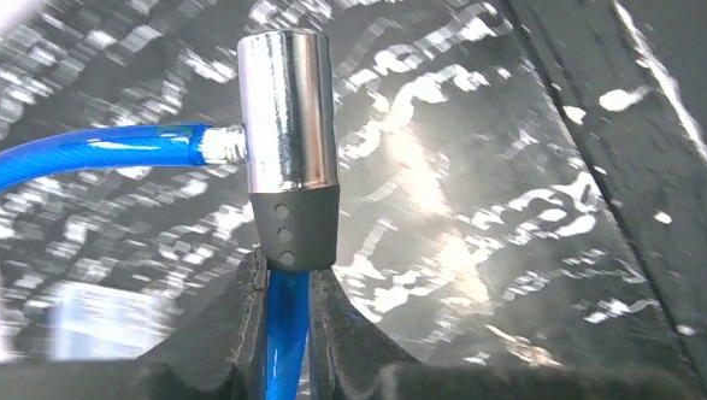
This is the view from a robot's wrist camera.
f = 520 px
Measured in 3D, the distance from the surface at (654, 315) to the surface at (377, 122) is 25.7 cm.
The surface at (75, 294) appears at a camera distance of 55.2 cm.
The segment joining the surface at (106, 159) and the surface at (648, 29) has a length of 39.7 cm.
